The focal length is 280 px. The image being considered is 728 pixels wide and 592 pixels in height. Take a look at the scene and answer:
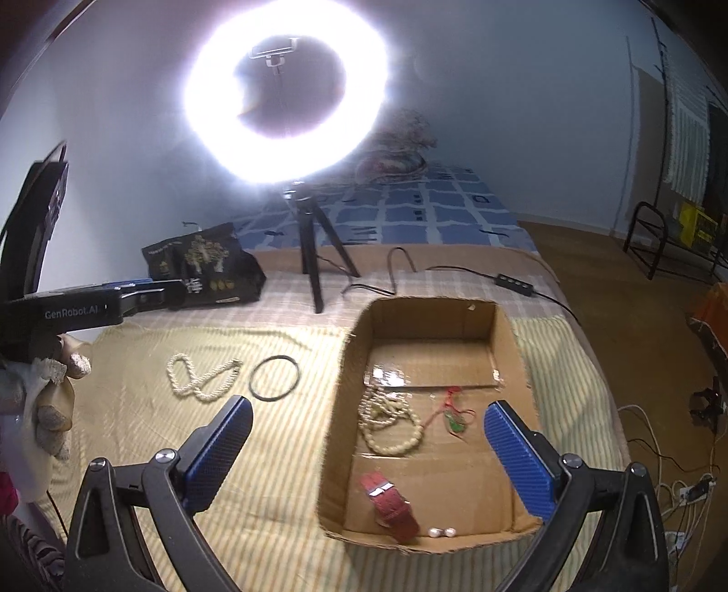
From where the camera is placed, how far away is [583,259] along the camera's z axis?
114.8 centimetres

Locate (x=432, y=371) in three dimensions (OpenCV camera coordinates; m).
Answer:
(0.078, 0.064, 0.316)

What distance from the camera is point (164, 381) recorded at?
34.0 centimetres

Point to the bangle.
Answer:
[274,384]

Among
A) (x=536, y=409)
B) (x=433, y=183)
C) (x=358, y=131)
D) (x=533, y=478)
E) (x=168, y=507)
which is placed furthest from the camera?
(x=433, y=183)

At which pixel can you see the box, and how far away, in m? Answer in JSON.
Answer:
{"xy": [510, 333], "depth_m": 0.274}

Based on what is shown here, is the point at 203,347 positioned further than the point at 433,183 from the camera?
No

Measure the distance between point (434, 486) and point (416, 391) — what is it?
0.111 metres

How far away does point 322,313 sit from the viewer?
0.433 metres

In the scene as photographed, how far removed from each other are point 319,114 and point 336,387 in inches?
12.95

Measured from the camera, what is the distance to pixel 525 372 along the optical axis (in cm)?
23.2

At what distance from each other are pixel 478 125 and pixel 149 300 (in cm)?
168.3

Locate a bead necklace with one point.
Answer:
(391, 424)

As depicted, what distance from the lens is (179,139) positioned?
0.611 metres

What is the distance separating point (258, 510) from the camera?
210mm

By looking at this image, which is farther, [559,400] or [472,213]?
[472,213]

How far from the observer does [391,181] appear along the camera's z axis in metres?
1.054

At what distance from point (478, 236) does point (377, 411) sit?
1.732ft

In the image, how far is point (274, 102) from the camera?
11.13 inches

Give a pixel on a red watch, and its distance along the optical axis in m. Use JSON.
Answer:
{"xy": [391, 503], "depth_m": 0.163}

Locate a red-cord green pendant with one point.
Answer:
(455, 417)

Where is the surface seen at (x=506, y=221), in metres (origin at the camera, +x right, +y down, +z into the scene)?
(0.414, -0.281, 0.717)
